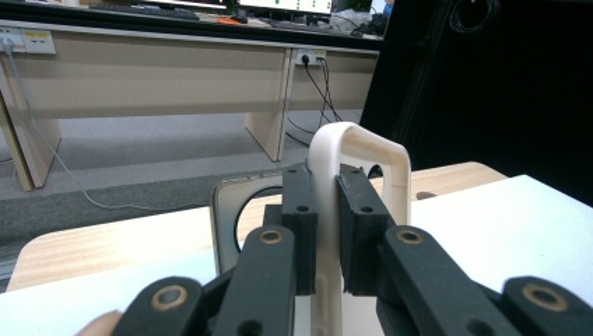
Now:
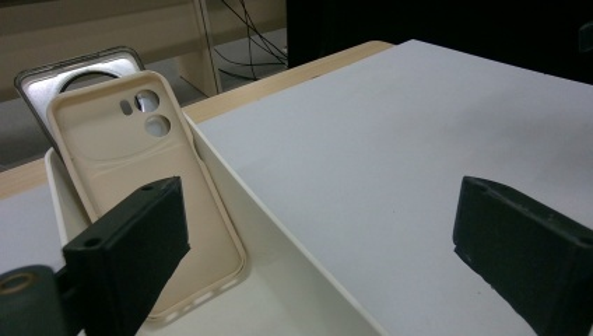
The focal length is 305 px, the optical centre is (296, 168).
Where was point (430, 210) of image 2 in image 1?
out of view
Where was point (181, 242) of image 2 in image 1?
on the gripper
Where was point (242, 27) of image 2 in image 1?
[319, 100]
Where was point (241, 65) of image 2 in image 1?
[303, 130]
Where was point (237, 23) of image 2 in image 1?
[315, 95]
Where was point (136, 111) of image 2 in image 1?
hidden
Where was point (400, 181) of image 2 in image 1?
out of view
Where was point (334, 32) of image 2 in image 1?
[409, 128]
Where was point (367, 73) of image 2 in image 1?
[484, 207]
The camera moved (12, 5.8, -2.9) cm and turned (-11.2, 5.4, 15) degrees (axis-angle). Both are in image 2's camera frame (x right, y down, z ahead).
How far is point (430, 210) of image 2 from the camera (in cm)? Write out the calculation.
Same point in image 1: out of view, so can't triangulate
Depth ≈ 28.4 cm
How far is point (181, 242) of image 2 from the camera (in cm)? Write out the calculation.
Same point in image 1: it moves with the camera, so can't triangulate
Depth ≈ 9.0 cm
